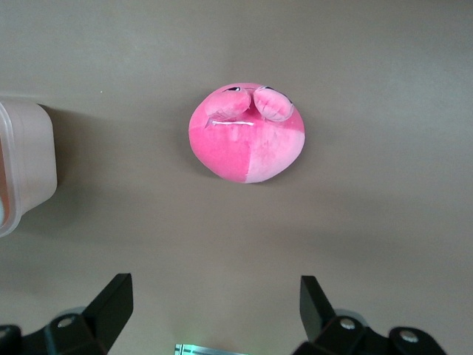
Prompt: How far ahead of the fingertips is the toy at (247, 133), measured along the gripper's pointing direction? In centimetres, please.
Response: 25.4 centimetres more.

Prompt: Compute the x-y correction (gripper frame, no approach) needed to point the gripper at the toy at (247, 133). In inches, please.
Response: It's 1.1 inches to the right and 3.7 inches up.

